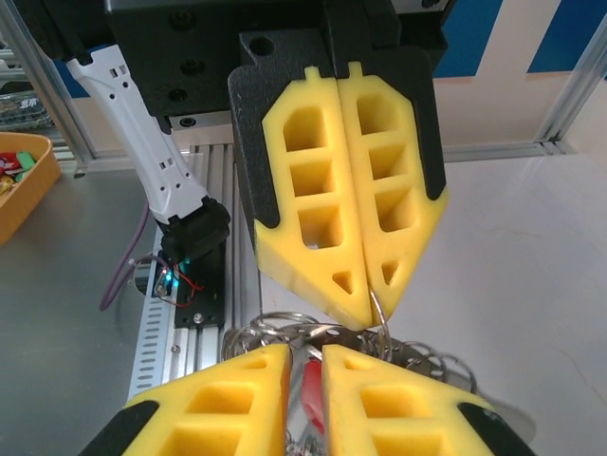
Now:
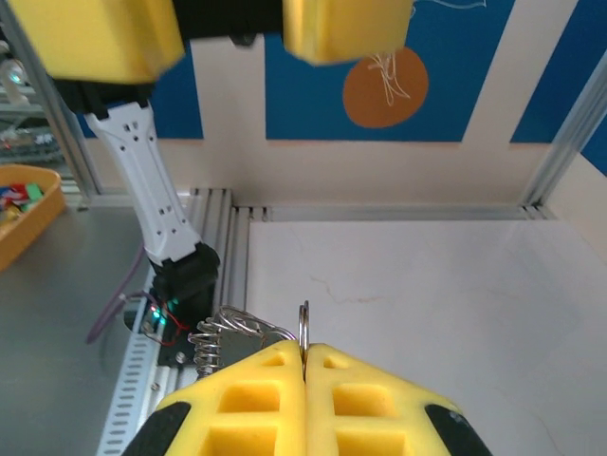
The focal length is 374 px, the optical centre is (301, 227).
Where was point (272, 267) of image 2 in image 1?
hidden
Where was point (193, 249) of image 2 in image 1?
[200, 204]
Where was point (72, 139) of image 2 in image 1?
[59, 100]
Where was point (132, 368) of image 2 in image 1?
[149, 331]
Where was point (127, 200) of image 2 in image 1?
[126, 163]
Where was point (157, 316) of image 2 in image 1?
[170, 279]
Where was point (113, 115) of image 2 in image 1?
[97, 59]
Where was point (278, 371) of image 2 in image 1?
on the gripper
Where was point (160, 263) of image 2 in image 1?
[167, 221]
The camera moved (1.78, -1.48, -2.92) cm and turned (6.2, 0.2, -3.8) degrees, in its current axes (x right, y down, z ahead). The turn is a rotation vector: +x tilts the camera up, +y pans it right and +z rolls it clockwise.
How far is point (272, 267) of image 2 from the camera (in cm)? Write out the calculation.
Same point in image 1: hidden, so can't triangulate
Depth by eye ≈ 68.1 cm
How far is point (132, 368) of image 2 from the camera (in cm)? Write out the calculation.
Same point in image 1: (149, 331)
Lens distortion: small
Corrected for the turn = (149, 331) rotated by (-6.2, -0.2, 3.8) degrees = (134, 365)
Disparity in y = 365 - 368 = -3 px, too small to triangulate
Depth by eye ≈ 53.0 cm
